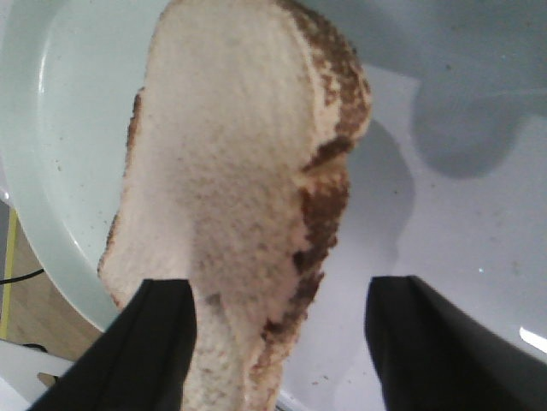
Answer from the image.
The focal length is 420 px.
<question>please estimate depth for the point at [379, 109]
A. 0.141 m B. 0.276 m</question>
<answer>A.</answer>
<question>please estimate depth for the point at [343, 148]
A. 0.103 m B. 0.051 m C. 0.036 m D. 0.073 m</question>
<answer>A.</answer>
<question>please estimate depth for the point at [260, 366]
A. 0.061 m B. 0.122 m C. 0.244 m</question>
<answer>B.</answer>
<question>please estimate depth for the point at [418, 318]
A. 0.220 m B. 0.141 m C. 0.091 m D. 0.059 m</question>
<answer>C.</answer>
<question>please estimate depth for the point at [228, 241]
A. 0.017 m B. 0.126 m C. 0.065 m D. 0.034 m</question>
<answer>B.</answer>
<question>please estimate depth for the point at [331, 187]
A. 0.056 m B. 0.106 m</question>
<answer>B.</answer>
